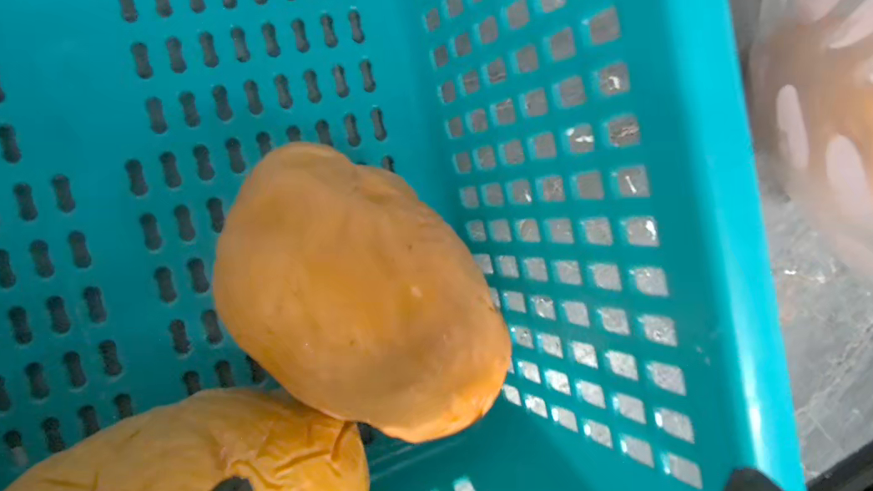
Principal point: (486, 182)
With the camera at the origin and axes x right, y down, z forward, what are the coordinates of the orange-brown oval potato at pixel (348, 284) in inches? (-1.2, 0.8, 5.0)
